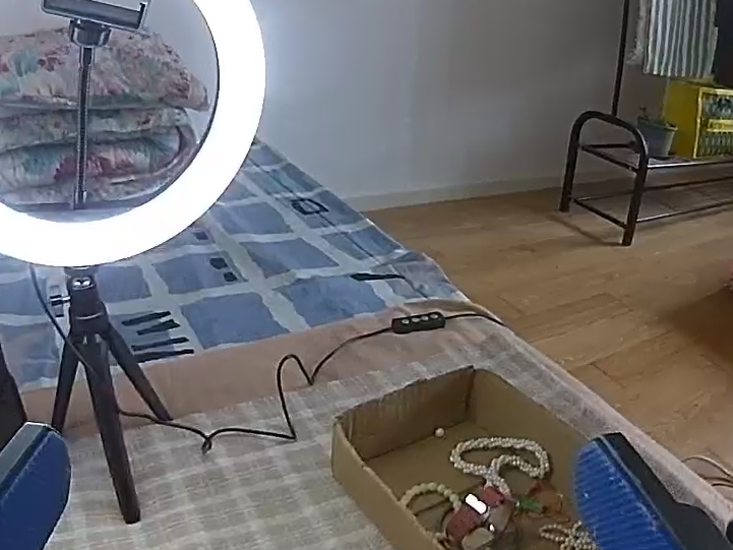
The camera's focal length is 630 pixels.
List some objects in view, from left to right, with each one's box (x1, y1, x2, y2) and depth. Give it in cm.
1. pearl necklace: [449, 436, 551, 499], 53.1 cm
2. potted plant: [635, 107, 677, 158], 190.5 cm

